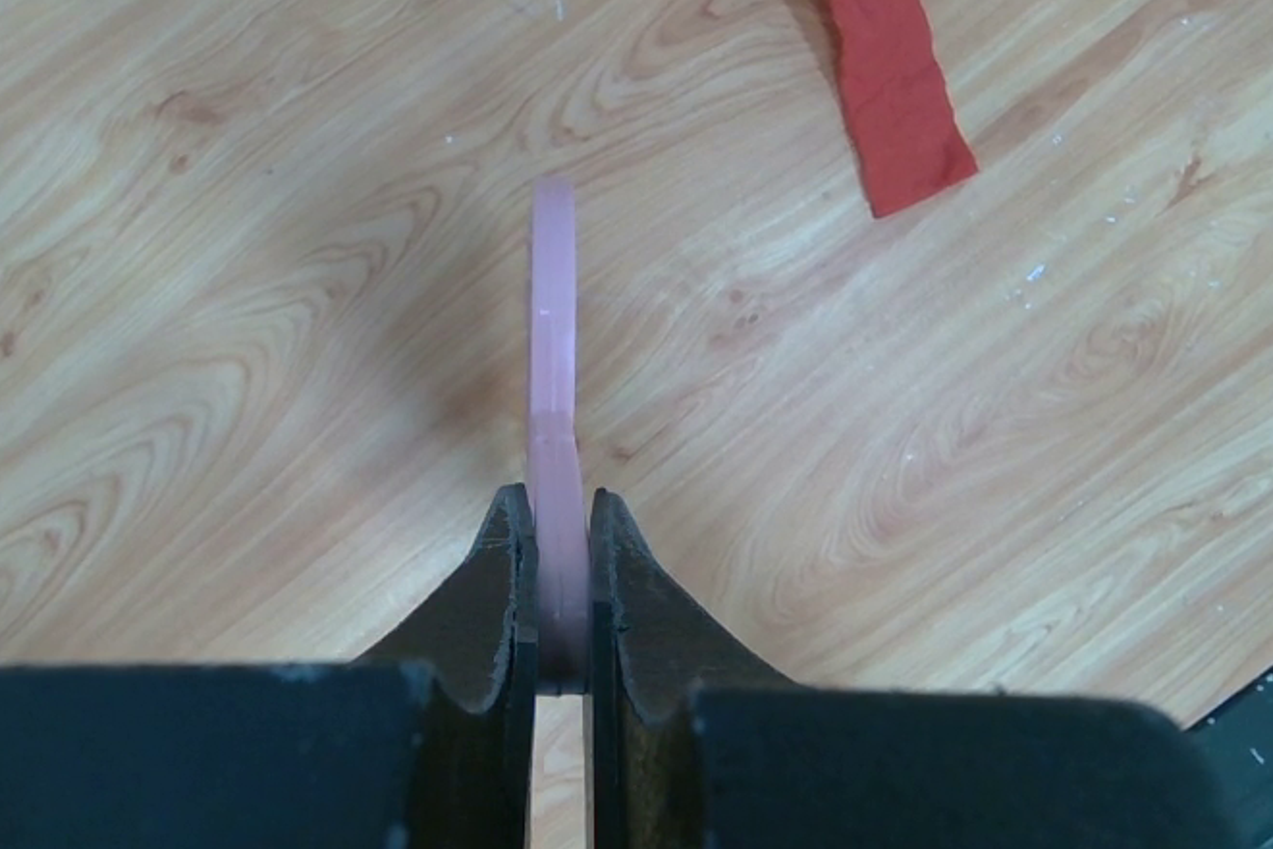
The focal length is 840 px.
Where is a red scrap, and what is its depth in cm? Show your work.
Position in the image: (915, 151)
Endpoints: (837, 82), (932, 50)
Apparent size = √((932 - 837)² + (82 - 50)²) = 100 px
Real size ≈ 3.9 cm
Depth = focal length · real size / apparent size = 840 · 3.9 / 100 = 32.8 cm
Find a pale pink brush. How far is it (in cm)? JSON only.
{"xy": [562, 535], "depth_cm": 11.5}
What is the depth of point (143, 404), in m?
0.32
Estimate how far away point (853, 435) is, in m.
0.34
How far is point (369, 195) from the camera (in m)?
0.32
